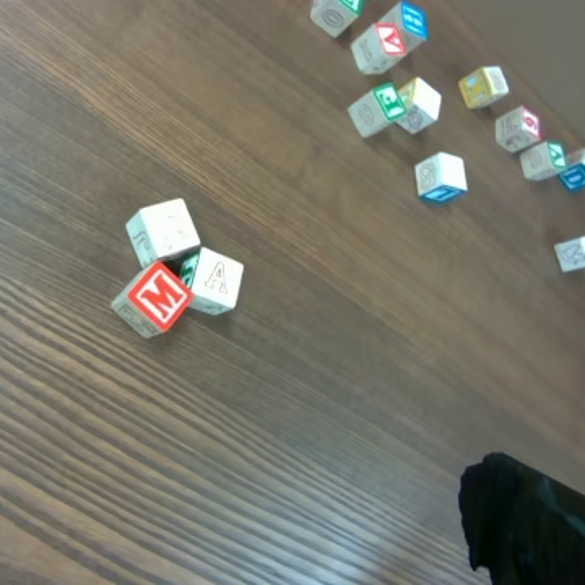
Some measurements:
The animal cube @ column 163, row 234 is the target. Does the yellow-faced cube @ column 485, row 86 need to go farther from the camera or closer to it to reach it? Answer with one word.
closer
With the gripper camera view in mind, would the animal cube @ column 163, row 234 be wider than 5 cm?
no
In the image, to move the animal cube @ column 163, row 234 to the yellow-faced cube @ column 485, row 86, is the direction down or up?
up
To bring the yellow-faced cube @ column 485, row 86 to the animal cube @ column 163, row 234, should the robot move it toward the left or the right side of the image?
left
